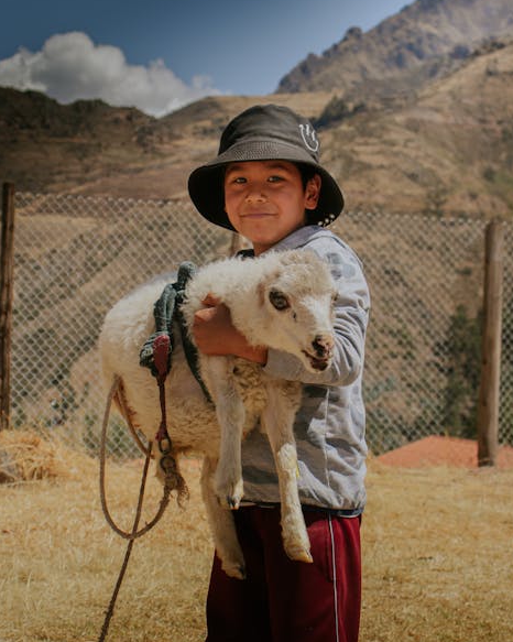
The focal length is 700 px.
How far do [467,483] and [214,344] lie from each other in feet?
17.3

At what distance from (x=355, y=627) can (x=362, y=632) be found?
156 cm

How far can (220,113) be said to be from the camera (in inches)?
1850

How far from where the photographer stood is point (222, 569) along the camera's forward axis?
1.96 metres

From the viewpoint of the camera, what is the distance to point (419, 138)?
34.2 metres

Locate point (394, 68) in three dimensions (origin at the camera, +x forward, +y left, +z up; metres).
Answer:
(73.80, -14.46, 26.39)

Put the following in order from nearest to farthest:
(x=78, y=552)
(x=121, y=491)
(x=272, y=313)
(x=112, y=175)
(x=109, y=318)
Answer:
(x=272, y=313), (x=109, y=318), (x=78, y=552), (x=121, y=491), (x=112, y=175)

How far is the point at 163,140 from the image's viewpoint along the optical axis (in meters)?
41.6

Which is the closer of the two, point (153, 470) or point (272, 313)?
point (272, 313)

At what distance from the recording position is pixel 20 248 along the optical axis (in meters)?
21.7

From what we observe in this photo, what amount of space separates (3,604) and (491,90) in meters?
42.4

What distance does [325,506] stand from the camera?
1.74 meters

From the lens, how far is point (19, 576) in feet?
12.6

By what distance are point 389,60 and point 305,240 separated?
262 feet

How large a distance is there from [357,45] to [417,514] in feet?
256

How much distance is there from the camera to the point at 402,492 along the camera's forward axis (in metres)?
5.87

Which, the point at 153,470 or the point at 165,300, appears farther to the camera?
the point at 153,470

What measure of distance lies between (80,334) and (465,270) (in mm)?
11185

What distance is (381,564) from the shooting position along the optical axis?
4169mm

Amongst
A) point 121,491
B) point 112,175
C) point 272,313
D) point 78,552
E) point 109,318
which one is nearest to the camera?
point 272,313

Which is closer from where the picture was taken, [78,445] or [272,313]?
[272,313]

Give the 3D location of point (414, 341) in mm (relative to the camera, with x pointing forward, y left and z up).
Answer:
(15703, -3532, -468)

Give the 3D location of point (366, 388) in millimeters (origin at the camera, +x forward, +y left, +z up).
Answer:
(13050, -2037, -1250)
